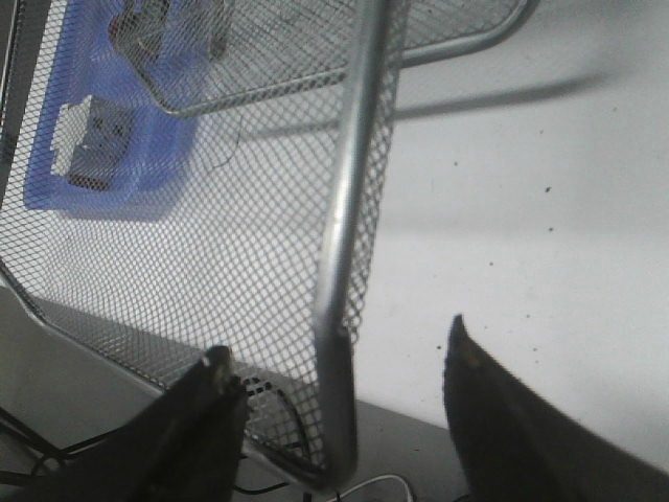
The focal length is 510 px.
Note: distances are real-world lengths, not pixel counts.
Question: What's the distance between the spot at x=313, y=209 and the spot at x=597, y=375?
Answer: 0.152 meters

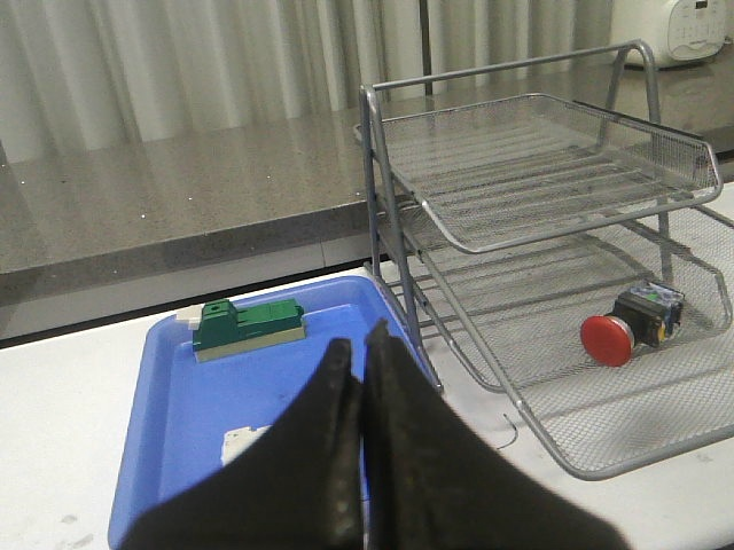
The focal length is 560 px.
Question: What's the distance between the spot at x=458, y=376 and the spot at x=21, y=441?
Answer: 0.415 meters

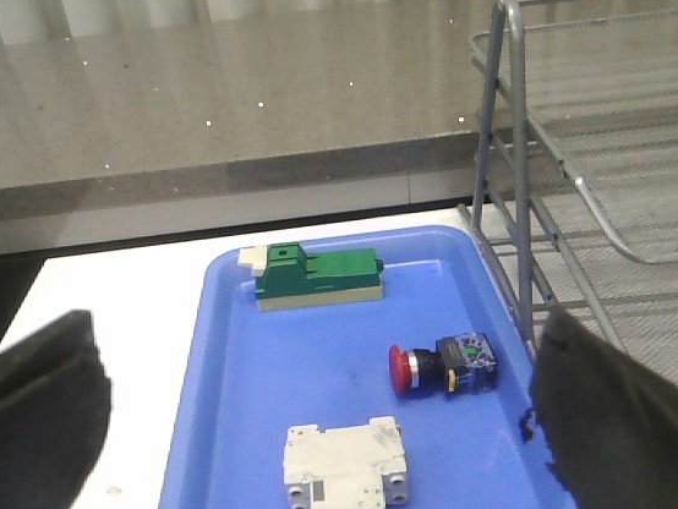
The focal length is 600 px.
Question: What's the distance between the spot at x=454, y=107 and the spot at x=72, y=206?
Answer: 0.438 meters

